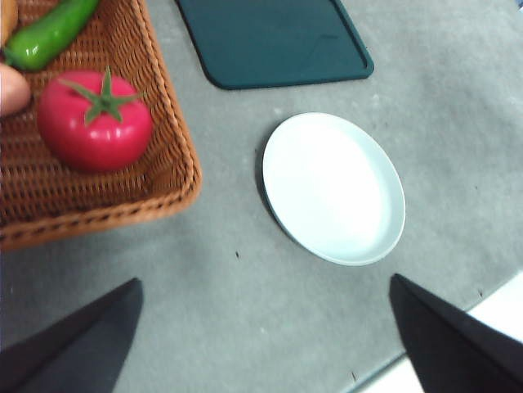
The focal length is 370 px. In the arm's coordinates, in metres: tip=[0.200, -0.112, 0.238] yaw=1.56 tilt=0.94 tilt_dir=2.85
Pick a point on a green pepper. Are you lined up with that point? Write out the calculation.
Green pepper: pixel (49, 33)
Where the gripper would land, going straight down: (174, 364)
Offset right in the picture ≈ -0.150 m
Offset up in the picture ≈ 0.254 m
Picture right, in the arm's axes = (cos(yaw), sin(yaw)) = (cos(1.56), sin(1.56)) = (0.011, 1.000)
Picture up, in the arm's axes = (-sin(yaw), cos(yaw)) = (-1.000, 0.011)
Move = offset right * picture right + offset up * picture up = -0.150 * (0.011, 1.000) + 0.254 * (-1.000, 0.011) = (-0.256, -0.147) m
Target = tip + move = (0.200, -0.112) + (-0.256, -0.147) = (-0.056, -0.259) m
Length of the move = sqrt((-0.256)^2 + (-0.147)^2) = 0.295 m
Lined up (within 0.02 m)? 0.295 >= 0.02, so no
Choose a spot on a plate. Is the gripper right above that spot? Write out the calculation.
Plate: pixel (333, 187)
Where the gripper would land, going straight down: (174, 364)
Offset right in the picture ≈ 0.159 m
Offset up in the picture ≈ 0.193 m
Picture right, in the arm's axes = (cos(yaw), sin(yaw)) = (cos(1.56), sin(1.56)) = (0.011, 1.000)
Picture up, in the arm's axes = (-sin(yaw), cos(yaw)) = (-1.000, 0.011)
Move = offset right * picture right + offset up * picture up = 0.159 * (0.011, 1.000) + 0.193 * (-1.000, 0.011) = (-0.191, 0.161) m
Target = tip + move = (0.200, -0.112) + (-0.191, 0.161) = (0.009, 0.049) m
Length of the move = sqrt((-0.191)^2 + 0.161^2) = 0.250 m
Lined up (within 0.02 m)? 0.250 >= 0.02, so no
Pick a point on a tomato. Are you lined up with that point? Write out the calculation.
Tomato: pixel (96, 121)
Where the gripper would land, going straight down: (174, 364)
Offset right in the picture ≈ -0.089 m
Offset up in the picture ≈ 0.150 m
Picture right, in the arm's axes = (cos(yaw), sin(yaw)) = (cos(1.56), sin(1.56)) = (0.011, 1.000)
Picture up, in the arm's axes = (-sin(yaw), cos(yaw)) = (-1.000, 0.011)
Move = offset right * picture right + offset up * picture up = -0.089 * (0.011, 1.000) + 0.150 * (-1.000, 0.011) = (-0.151, -0.087) m
Target = tip + move = (0.200, -0.112) + (-0.151, -0.087) = (0.049, -0.199) m
Length of the move = sqrt((-0.151)^2 + (-0.087)^2) = 0.174 m
Lined up (within 0.02 m)? 0.174 >= 0.02, so no
